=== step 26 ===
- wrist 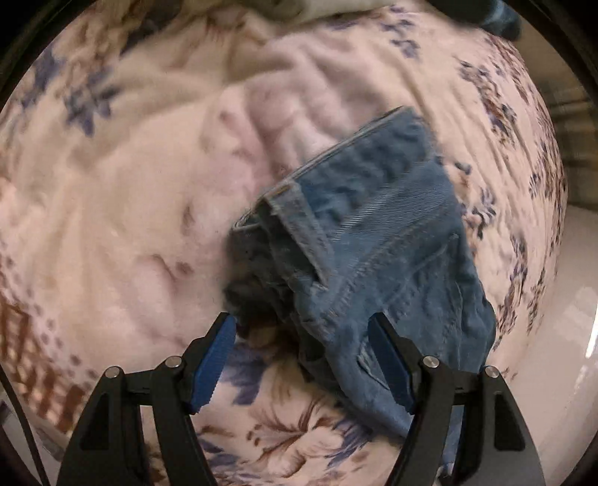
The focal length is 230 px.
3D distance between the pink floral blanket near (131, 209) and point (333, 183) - 14 centimetres
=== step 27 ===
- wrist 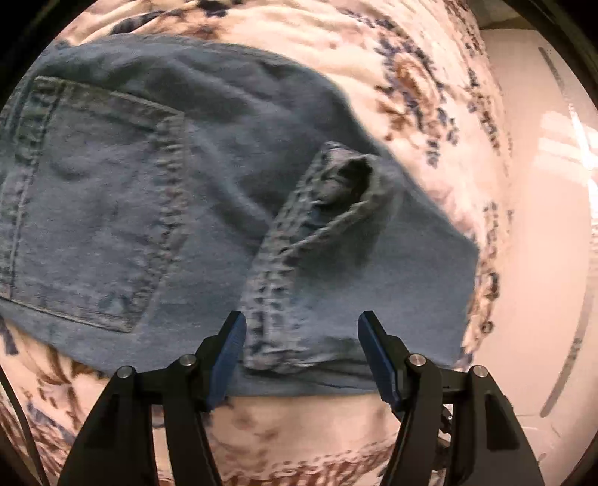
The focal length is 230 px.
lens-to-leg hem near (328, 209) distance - 14 centimetres
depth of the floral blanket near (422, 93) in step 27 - 20 centimetres
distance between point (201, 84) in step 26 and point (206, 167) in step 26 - 8 centimetres
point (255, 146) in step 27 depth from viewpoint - 12 centimetres
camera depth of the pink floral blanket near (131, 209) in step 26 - 13 centimetres
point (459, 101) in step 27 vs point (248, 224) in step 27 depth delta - 12 centimetres
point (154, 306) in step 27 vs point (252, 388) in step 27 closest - point (154, 306) in step 27
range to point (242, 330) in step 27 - 11 centimetres
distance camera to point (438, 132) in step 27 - 22 centimetres
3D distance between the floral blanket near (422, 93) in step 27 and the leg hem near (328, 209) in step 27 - 23 centimetres
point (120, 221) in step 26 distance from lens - 13 centimetres
